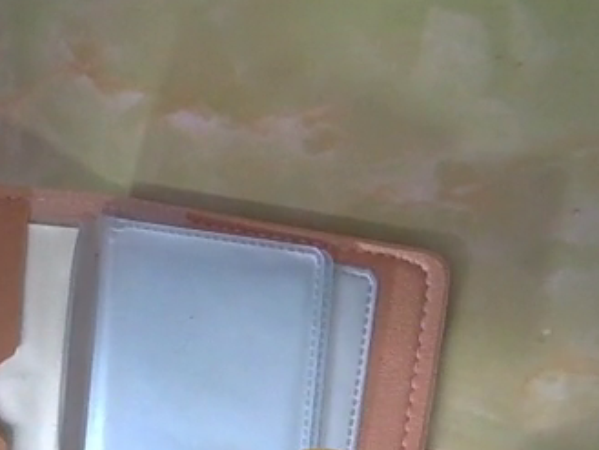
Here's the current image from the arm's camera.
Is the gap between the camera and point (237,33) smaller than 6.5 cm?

No.

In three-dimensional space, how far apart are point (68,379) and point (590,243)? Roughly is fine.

12 cm.

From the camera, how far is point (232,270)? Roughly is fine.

15 cm.

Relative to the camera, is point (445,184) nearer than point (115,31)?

Yes.

